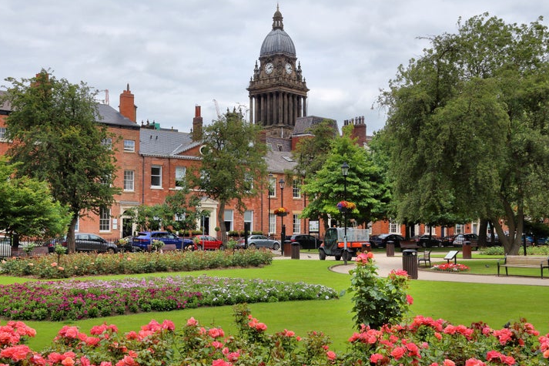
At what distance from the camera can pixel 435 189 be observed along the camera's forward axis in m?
28.3

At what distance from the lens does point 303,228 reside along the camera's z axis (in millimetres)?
69427

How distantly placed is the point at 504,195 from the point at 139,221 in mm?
28784

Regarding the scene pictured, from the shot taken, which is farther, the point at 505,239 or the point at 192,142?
the point at 192,142

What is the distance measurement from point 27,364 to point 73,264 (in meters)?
18.2

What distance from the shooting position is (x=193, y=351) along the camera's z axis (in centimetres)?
678

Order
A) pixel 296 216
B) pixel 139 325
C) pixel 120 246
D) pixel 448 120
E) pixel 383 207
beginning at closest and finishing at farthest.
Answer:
pixel 139 325 → pixel 448 120 → pixel 120 246 → pixel 383 207 → pixel 296 216

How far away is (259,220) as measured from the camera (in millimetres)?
64697

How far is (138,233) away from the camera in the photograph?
1776 inches

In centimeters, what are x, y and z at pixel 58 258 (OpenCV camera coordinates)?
(-823, 287, 2401)

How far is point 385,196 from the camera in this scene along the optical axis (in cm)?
5396

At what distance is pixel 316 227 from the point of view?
151 feet

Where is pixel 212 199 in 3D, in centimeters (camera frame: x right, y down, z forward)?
(-582, 151, 5884)

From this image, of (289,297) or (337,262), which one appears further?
(337,262)

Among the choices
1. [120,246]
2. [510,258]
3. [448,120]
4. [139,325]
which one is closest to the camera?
[139,325]

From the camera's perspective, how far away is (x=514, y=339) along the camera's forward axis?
7.33 meters

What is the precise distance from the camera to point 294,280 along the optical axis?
2120 cm

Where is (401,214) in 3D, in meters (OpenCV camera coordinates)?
(6.05, 1.50, 30.01)

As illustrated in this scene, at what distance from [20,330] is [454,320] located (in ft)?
29.0

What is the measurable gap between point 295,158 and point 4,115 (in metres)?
29.7

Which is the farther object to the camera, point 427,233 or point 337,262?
point 427,233

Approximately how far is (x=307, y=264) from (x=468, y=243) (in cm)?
1224

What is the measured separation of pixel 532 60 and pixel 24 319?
1110 inches
